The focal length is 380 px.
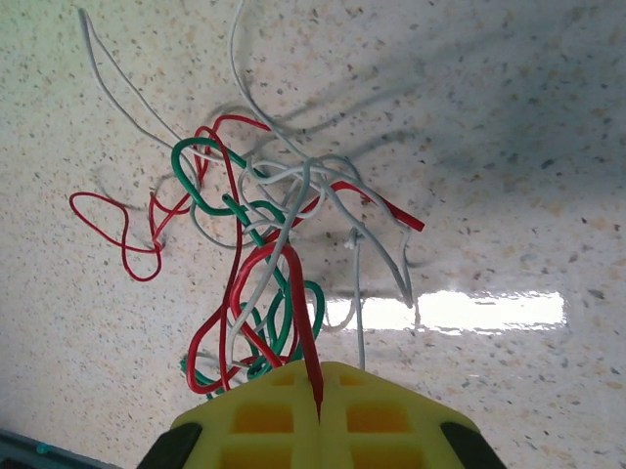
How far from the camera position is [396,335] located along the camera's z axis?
0.157m

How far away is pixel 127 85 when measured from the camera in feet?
0.599

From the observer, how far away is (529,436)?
0.144m

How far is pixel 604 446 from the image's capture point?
131 millimetres

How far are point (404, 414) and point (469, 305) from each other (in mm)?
81

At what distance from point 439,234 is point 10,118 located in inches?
10.64

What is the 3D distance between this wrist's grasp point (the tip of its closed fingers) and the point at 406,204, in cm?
7.1

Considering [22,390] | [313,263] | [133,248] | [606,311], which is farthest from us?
[22,390]

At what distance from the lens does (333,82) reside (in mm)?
135

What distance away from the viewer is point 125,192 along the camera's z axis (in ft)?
0.688

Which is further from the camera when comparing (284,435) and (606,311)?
(606,311)

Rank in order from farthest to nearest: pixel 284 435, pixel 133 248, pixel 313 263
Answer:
pixel 133 248
pixel 313 263
pixel 284 435

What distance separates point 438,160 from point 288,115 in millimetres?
59

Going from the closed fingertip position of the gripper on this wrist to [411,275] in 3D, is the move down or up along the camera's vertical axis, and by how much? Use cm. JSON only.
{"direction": "up", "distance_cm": 2.1}

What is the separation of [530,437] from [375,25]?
158 mm

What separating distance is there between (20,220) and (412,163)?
29.0cm

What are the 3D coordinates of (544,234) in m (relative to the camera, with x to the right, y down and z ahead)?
(0.072, -0.001, 0.119)

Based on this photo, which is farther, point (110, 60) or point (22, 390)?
point (22, 390)

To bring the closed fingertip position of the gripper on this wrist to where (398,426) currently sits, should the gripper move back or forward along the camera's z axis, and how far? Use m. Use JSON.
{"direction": "back", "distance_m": 0.023}

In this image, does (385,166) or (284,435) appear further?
(385,166)

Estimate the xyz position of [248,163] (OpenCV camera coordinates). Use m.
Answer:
(-0.028, -0.032, 0.162)

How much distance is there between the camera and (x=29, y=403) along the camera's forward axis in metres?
0.400

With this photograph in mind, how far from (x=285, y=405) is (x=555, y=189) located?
10.0cm

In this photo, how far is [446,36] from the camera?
11.4cm

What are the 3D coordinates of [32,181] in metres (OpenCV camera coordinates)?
(-0.188, -0.038, 0.252)

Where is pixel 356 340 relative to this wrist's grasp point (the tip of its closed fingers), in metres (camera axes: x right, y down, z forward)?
(0.017, 0.010, 0.075)

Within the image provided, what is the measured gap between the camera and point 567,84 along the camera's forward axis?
10.4 centimetres
